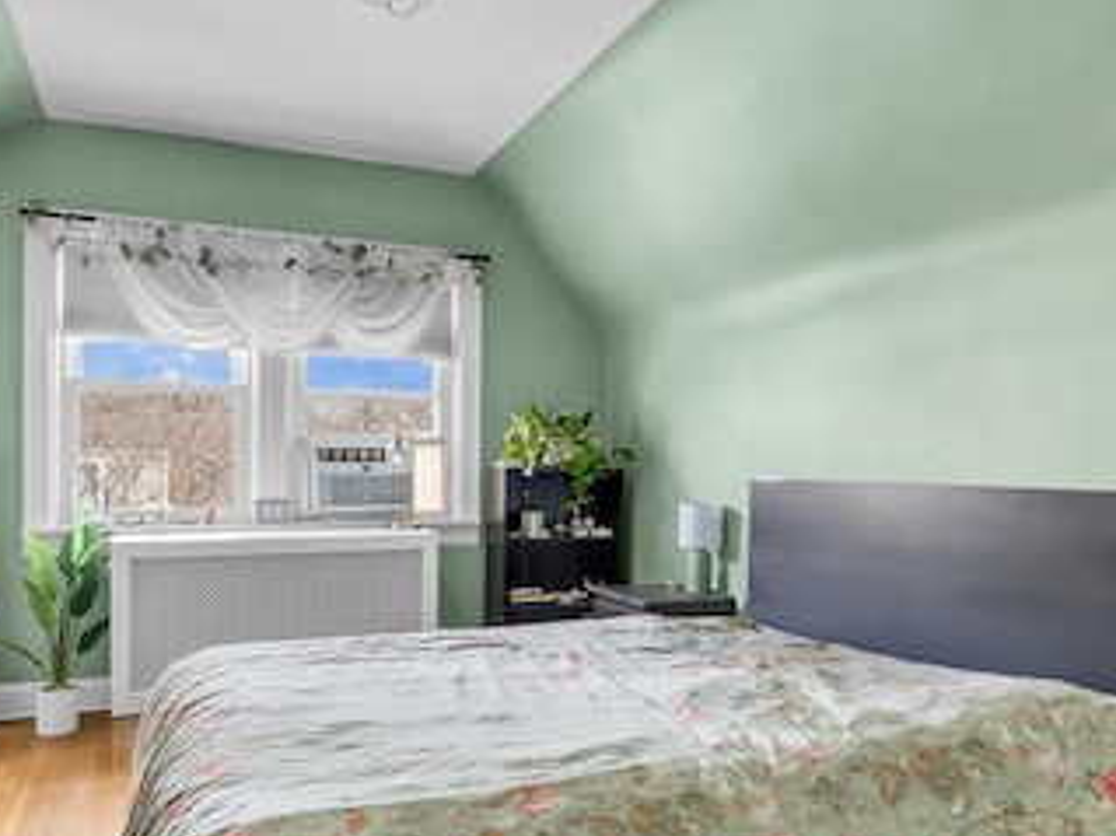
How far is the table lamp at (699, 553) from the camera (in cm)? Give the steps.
Edges: (701, 502), (701, 593)
Actual size ~ 40.1 cm
Apparent size = 593 - 502 = 91 px
Focal length ~ 940 px
Depth = focal length * actual size / apparent size = 940 * 40.1 / 91 = 414.2 cm
